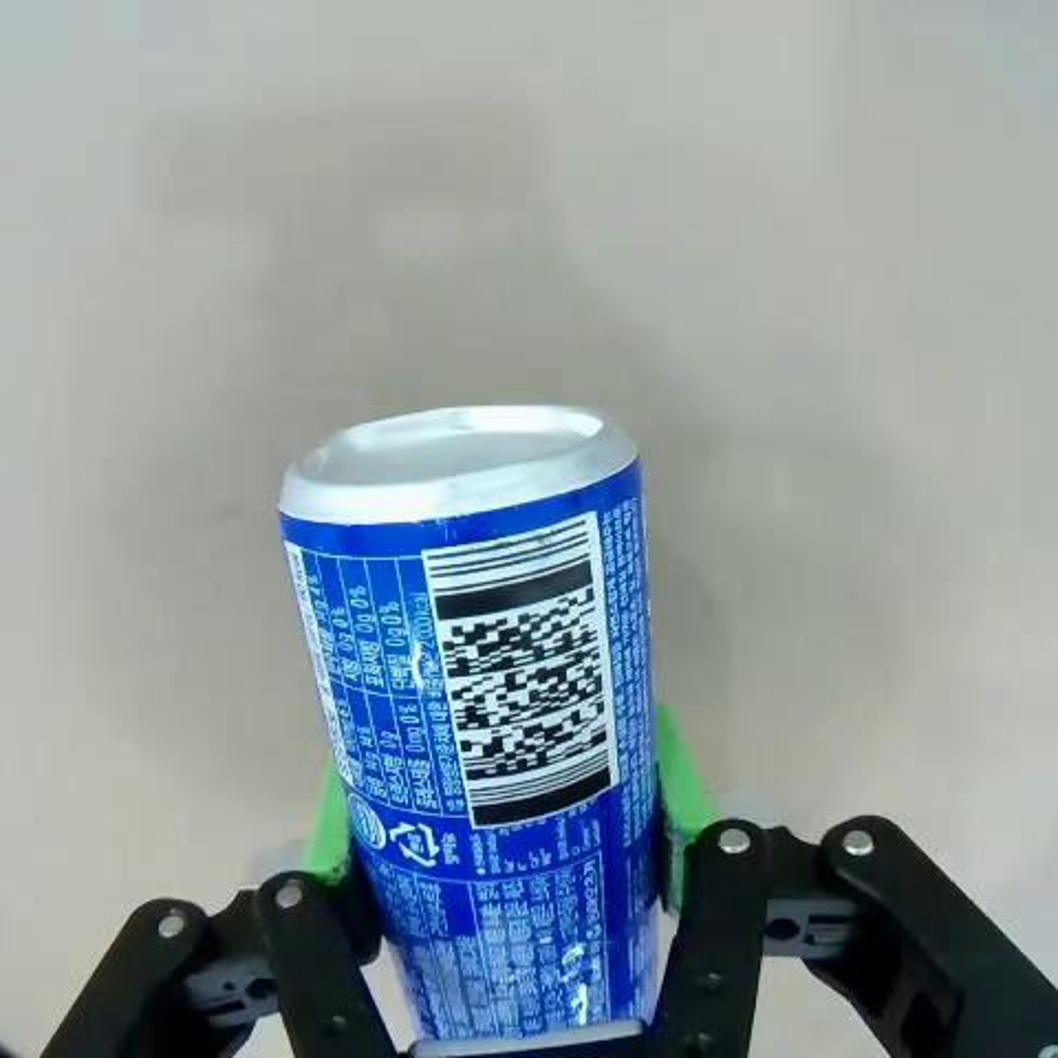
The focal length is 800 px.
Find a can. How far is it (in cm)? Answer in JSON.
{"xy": [468, 541], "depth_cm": 9.4}
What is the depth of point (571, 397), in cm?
16.5
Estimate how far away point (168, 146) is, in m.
0.146
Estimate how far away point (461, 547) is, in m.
0.094
